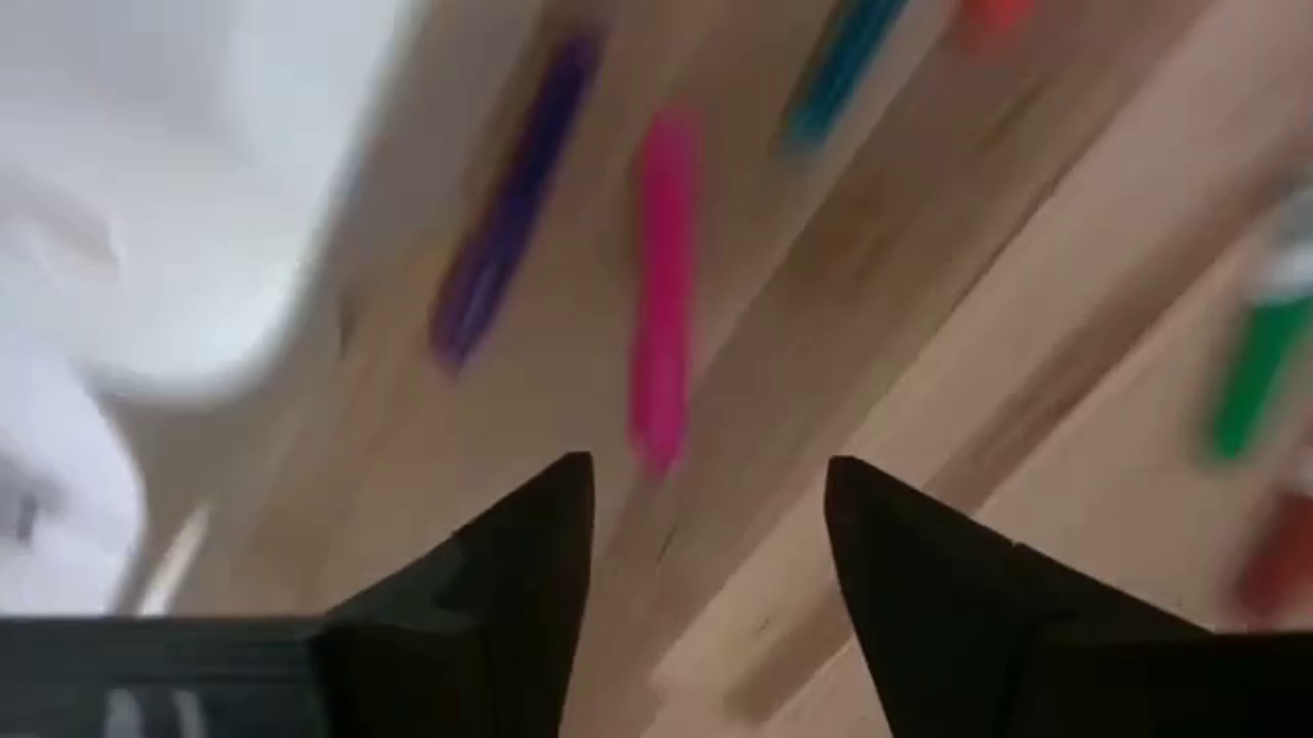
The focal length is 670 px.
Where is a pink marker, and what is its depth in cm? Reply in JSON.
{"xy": [665, 288], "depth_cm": 16.8}
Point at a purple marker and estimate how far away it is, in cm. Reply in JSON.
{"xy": [509, 195], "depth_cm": 16.5}
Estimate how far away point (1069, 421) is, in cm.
17.9
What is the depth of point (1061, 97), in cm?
15.0
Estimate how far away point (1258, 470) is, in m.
0.181
